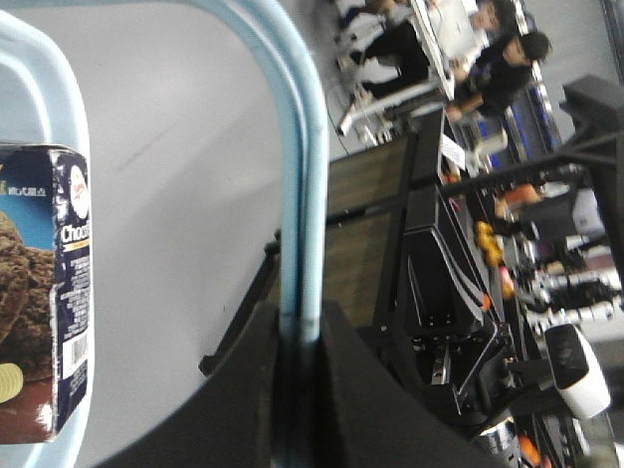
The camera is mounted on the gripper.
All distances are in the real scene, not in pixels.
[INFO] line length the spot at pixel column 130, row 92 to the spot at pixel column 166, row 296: 0.67 m
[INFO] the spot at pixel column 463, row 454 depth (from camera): 0.06 m
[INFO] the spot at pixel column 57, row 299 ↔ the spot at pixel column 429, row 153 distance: 1.93 m
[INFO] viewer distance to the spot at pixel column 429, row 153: 2.03 m
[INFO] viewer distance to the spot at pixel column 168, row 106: 1.72 m
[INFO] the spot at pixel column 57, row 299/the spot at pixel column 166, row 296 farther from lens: the spot at pixel column 166, row 296
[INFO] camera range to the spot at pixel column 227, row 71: 2.15 m
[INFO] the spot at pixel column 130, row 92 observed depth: 1.57 m
